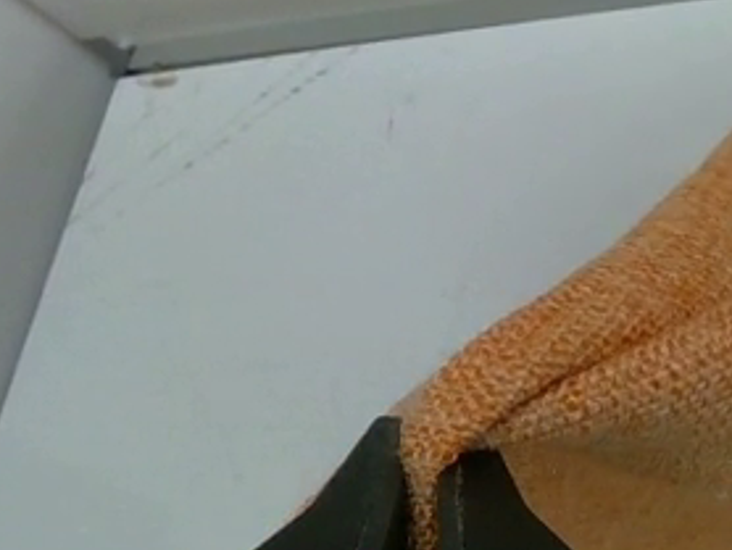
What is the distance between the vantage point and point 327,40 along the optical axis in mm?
723

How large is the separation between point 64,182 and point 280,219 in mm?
245

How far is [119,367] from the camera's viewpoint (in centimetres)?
71.3

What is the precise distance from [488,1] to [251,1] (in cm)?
19.5

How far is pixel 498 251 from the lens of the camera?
570mm

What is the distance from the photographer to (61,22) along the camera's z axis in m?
0.880

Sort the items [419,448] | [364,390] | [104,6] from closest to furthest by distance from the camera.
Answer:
[419,448], [364,390], [104,6]

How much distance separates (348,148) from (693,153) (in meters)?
0.231

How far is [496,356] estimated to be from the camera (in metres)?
0.130

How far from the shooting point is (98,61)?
2.929 feet

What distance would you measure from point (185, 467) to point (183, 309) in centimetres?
11.0

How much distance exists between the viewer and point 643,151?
539mm

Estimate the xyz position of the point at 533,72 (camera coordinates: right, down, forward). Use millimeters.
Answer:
(98, -118, 603)

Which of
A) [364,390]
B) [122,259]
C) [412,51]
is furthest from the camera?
[122,259]

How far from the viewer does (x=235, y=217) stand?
2.309 feet

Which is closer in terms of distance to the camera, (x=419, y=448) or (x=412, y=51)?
(x=419, y=448)

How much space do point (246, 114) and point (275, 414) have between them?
9.01 inches

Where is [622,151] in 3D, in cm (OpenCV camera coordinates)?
(13.7, -6.6, 54.7)

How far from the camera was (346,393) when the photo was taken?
593 mm

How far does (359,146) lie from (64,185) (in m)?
0.290

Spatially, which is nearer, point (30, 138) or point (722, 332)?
point (722, 332)

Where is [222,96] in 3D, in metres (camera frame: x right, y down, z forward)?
(-0.101, -0.128, 0.761)
